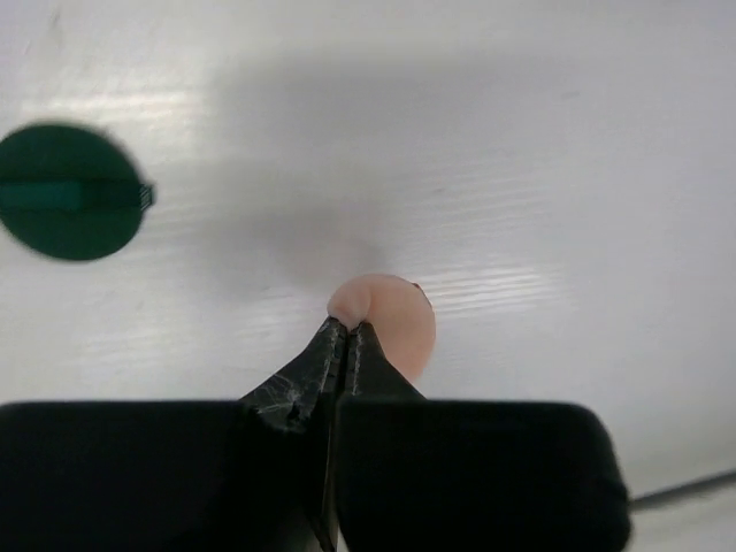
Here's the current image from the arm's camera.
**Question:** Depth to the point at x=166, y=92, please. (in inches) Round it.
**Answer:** 7 inches

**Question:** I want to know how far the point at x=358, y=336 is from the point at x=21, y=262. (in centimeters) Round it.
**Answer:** 15 centimeters

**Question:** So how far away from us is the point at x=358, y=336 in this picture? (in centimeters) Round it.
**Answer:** 12 centimeters

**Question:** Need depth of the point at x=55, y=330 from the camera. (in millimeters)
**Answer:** 190 millimeters

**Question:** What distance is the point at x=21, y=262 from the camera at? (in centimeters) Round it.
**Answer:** 18 centimeters

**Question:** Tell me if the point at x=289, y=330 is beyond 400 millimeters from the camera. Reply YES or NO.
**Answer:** NO

